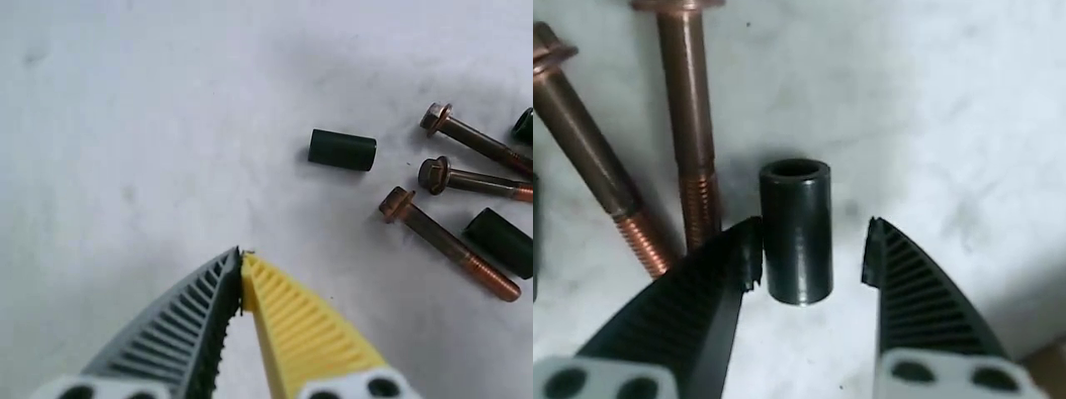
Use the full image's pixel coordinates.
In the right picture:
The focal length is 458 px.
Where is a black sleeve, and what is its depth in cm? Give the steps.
Position in the image: (798, 217)
Opposite edges: (794, 159), (798, 305)
Size in pixels = √((798 − 794)² + (305 − 159)²) = 146 px
Real size ≈ 3.7 cm
Distance = focal length × real size / size in pixels = 458 × 3.7 / 146 = 11.6 cm
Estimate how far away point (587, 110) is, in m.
0.11
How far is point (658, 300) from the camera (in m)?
0.10
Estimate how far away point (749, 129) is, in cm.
11.4
